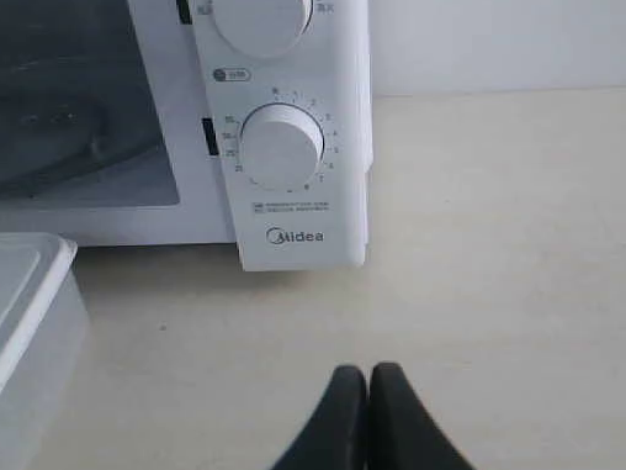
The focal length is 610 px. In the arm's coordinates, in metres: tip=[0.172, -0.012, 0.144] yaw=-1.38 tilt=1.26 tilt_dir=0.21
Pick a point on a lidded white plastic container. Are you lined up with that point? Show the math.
Lidded white plastic container: pixel (17, 333)
Spot straight below the gripper: below the picture
Offset right in the picture ≈ -0.177 m
Offset up in the picture ≈ 0.134 m
Picture right, in the arm's axes = (cos(yaw), sin(yaw)) = (cos(-1.38), sin(-1.38)) = (0.190, -0.982)
Picture up, in the arm's axes = (-sin(yaw), cos(yaw)) = (0.982, 0.190)
Move = offset right × picture right + offset up × picture up = -0.177 × (0.190, -0.982) + 0.134 × (0.982, 0.190) = (0.098, 0.199) m
New position = tip + move = (0.172, -0.012) + (0.098, 0.199) = (0.270, 0.187) m
Length of the move = √(0.098² + 0.199²) = 0.222 m
Lined up (within 0.02 m)? 0.222 ≥ 0.02, so no
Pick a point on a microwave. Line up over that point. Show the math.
Microwave: pixel (288, 123)
Spot straight below the gripper: below the picture
Offset right in the picture ≈ -0.044 m
Offset up in the picture ≈ 0.218 m
Picture right, in the arm's axes = (cos(yaw), sin(yaw)) = (cos(-1.38), sin(-1.38)) = (0.190, -0.982)
Picture up, in the arm's axes = (-sin(yaw), cos(yaw)) = (0.982, 0.190)
Move = offset right × picture right + offset up × picture up = -0.044 × (0.190, -0.982) + 0.218 × (0.982, 0.190) = (0.206, 0.085) m
New position = tip + move = (0.172, -0.012) + (0.206, 0.085) = (0.378, 0.073) m
Length of the move = √(0.206² + 0.085²) = 0.223 m
Lined up to begin with (within 0.02 m)? 0.223 ≥ 0.02, so no
